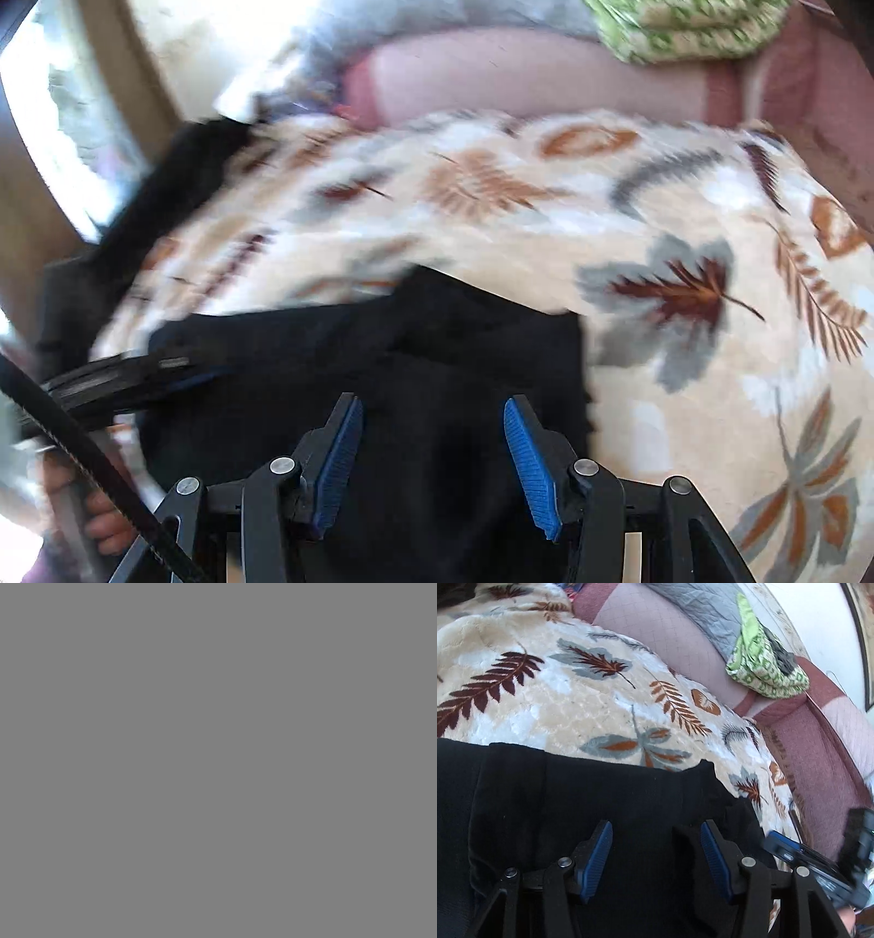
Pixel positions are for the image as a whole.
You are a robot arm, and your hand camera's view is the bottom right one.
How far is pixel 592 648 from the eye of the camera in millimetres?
303

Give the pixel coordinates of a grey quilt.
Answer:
(682, 590)

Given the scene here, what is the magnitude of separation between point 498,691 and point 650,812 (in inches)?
7.44

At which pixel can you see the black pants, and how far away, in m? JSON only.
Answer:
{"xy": [582, 801], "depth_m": 0.112}

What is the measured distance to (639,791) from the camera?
0.501 ft

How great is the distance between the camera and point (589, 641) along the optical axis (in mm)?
316

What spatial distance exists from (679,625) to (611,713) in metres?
0.47

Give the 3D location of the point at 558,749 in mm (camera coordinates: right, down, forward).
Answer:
(-84, -10, 153)

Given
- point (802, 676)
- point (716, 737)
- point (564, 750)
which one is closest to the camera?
point (564, 750)

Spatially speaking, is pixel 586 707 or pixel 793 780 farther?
pixel 793 780

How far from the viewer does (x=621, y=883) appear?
114 millimetres

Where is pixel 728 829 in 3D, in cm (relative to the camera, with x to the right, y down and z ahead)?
(8.7, 8.1, 20.7)

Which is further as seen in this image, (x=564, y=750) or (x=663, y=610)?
(x=663, y=610)

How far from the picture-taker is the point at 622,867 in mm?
120

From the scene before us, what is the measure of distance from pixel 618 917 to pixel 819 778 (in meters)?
0.87

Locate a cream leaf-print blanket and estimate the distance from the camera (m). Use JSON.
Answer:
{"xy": [537, 693], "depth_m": 0.169}

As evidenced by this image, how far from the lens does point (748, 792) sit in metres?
0.37

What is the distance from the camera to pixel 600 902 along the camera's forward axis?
3.85 inches

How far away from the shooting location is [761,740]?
72.5cm

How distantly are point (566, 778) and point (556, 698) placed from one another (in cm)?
12.2
